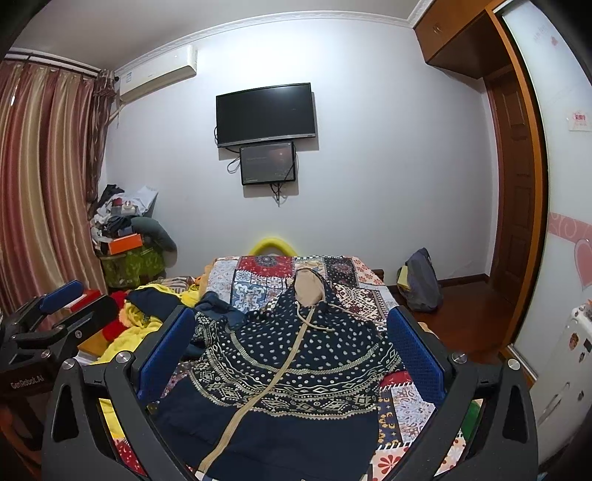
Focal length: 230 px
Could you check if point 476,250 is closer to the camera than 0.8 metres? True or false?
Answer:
false
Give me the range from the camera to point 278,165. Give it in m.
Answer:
approximately 1.54 metres
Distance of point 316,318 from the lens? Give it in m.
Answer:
approximately 0.60 metres
